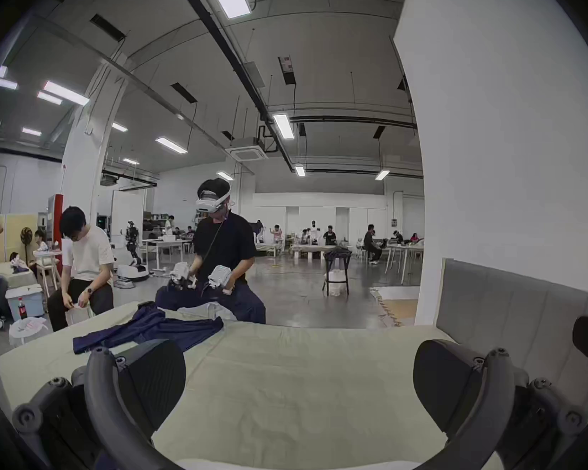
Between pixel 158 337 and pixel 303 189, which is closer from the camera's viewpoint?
pixel 158 337

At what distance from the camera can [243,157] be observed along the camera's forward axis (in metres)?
5.917

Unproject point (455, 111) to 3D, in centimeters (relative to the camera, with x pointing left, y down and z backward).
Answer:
(-92.8, -74.6, -78.5)

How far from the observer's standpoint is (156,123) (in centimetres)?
604.5

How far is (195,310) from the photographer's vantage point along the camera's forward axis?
1.224m

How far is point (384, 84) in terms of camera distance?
4403mm

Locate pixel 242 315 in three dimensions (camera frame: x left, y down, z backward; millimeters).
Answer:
(307, 468, -1100)

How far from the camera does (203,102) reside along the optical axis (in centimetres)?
549.1

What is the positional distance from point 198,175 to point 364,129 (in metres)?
8.551

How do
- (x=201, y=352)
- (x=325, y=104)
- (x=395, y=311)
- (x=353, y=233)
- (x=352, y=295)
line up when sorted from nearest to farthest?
(x=201, y=352)
(x=395, y=311)
(x=352, y=295)
(x=325, y=104)
(x=353, y=233)

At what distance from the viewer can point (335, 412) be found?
1.311 feet

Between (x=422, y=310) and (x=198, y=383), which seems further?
(x=422, y=310)

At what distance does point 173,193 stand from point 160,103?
286.70 inches

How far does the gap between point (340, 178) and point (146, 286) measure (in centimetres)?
854.3

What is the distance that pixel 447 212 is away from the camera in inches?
40.29

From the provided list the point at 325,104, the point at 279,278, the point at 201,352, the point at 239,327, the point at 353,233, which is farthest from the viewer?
the point at 353,233

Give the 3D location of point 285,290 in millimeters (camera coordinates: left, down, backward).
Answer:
(141, 952, -3386)

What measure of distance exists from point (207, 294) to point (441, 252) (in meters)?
1.594

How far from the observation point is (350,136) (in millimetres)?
8055

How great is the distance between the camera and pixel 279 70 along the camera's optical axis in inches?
171.82

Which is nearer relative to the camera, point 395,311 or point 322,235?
point 395,311

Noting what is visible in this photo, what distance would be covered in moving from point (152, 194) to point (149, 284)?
977.0 centimetres

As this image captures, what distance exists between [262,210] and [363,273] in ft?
19.064
